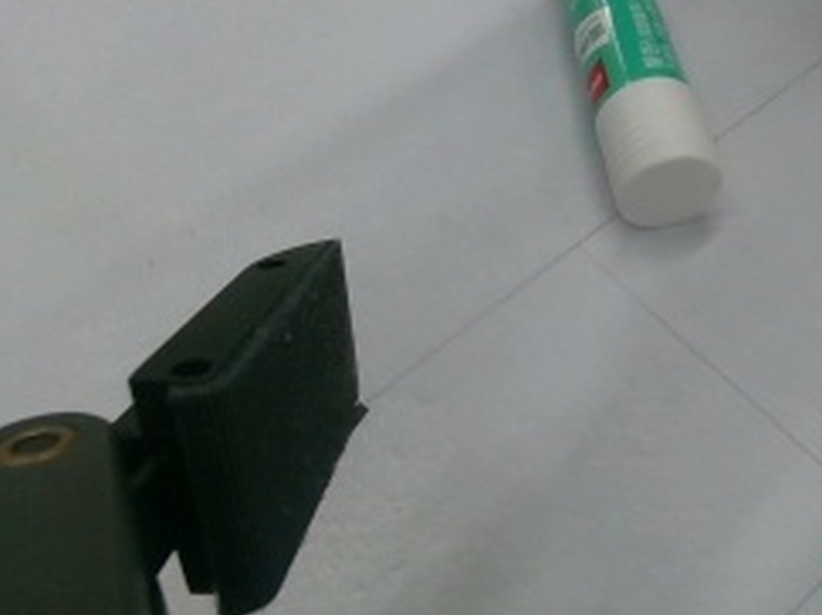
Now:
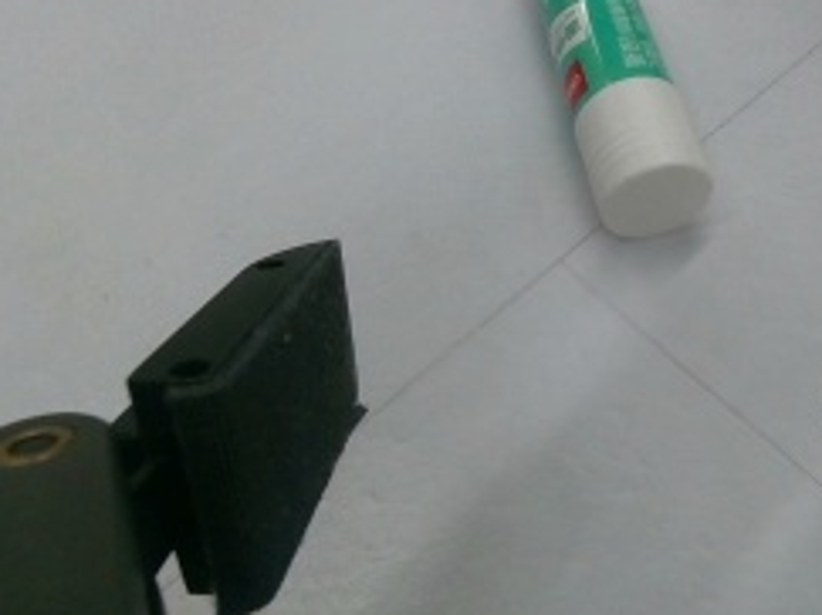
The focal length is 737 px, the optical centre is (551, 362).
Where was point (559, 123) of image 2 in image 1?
[581, 117]
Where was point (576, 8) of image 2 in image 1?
[601, 13]
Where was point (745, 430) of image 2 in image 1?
[746, 406]
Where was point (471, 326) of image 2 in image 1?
[493, 301]
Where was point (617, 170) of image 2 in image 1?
[633, 162]
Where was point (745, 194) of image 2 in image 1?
[753, 190]
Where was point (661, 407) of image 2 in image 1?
[668, 381]
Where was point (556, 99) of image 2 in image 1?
[579, 96]
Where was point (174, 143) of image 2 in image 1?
[218, 125]
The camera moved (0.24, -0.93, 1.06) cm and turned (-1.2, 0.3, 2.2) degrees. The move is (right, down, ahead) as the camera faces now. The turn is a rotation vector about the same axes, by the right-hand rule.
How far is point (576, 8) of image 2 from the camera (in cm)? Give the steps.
Match in image 1: (601, 13)
Lens distortion: small
With the camera's turn undone = (601, 13) rotated by (1.2, -0.3, -2.2) degrees = (584, -8)
Parallax in y = -8 - 8 = -16 px
Pixels from centre = -8 - 362 = -370 px
Depth = (focal length * move down - pixels from centre * move ahead) / parallax = (737 * (-0.93) - (-370) * 1.06) / (-16) = (-685.41 - (-392.2)) / (-16) = -293.21 / (-16) = 18.3 cm
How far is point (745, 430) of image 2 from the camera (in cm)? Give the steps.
Match in image 1: (746, 406)
Lens distortion: small
With the camera's turn undone = (746, 406) rotated by (1.2, -0.3, -2.2) degrees = (743, 383)
Parallax in y = 383 - 430 = -47 px
Pixels from centre = 383 - 362 = 21 px
Depth = (focal length * move down - pixels from centre * move ahead) / parallax = (737 * (-0.93) - 21 * 1.06) / (-47) = (-685.41 - 22.26) / (-47) = -707.67 / (-47) = 15.1 cm
